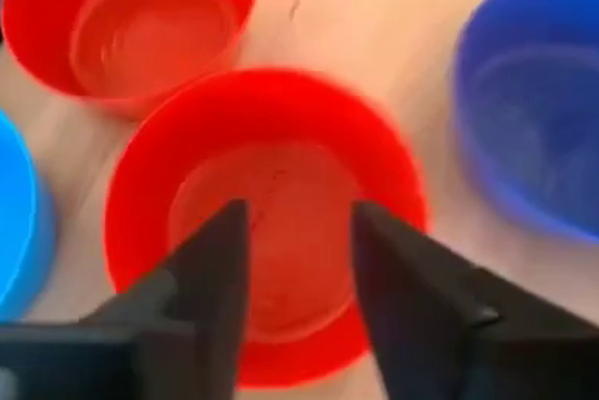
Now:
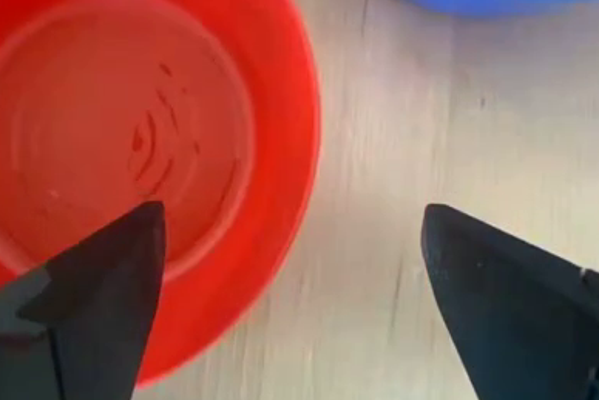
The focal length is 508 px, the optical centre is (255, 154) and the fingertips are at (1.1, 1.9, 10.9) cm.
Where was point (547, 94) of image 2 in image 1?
[586, 301]
